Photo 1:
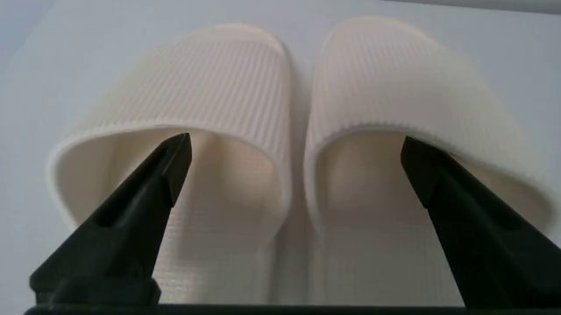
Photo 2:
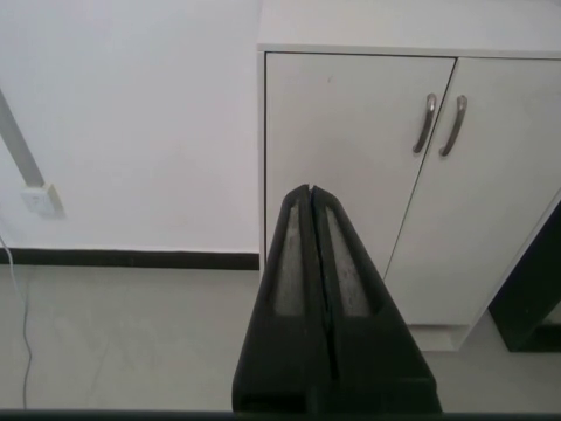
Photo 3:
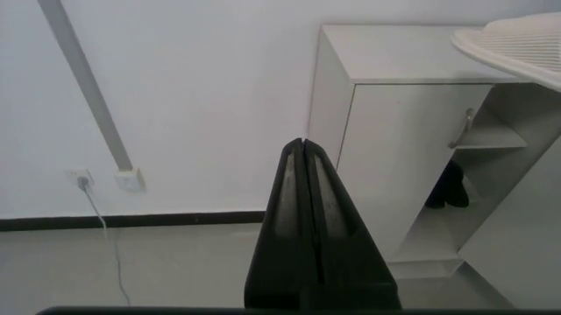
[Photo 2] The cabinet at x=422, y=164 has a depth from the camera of 65.7 cm.
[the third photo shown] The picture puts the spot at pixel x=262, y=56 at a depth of 75.6 cm.
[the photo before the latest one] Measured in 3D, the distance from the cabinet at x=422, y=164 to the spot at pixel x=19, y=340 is 117.3 cm.
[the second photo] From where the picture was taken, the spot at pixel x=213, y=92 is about 88.1 cm away.
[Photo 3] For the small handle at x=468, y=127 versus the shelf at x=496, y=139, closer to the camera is the small handle.
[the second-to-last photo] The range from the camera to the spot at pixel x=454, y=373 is 107.0 cm.
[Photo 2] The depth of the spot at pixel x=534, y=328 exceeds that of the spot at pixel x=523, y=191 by 27.8 cm.
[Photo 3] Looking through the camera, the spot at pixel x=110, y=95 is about 79.8 cm away.
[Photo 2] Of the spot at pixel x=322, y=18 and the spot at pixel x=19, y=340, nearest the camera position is the spot at pixel x=322, y=18.
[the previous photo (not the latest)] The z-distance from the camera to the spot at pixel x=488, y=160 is 65.6 cm.
